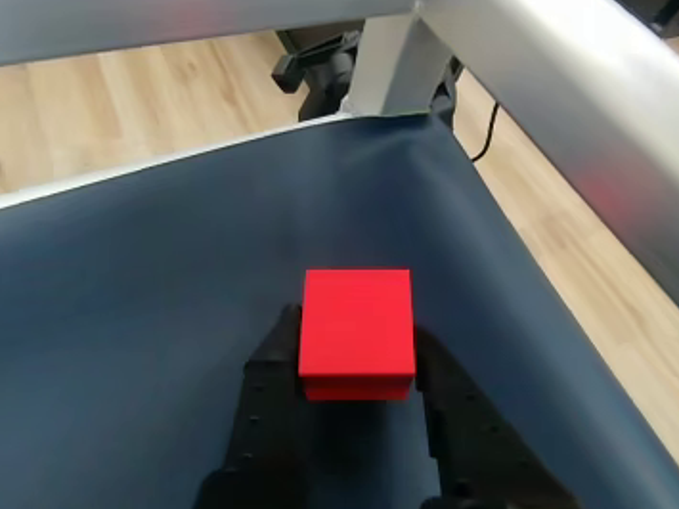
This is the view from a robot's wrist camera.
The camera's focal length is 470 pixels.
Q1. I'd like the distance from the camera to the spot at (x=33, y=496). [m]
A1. 0.12 meters

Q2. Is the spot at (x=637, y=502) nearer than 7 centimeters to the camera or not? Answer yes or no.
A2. No

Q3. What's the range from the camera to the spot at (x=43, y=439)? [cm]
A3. 13 centimeters

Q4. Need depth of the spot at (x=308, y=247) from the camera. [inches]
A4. 7 inches

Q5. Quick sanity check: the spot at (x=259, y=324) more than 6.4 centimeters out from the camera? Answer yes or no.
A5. Yes

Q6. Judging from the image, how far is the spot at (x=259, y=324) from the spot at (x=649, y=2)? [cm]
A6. 283 centimeters

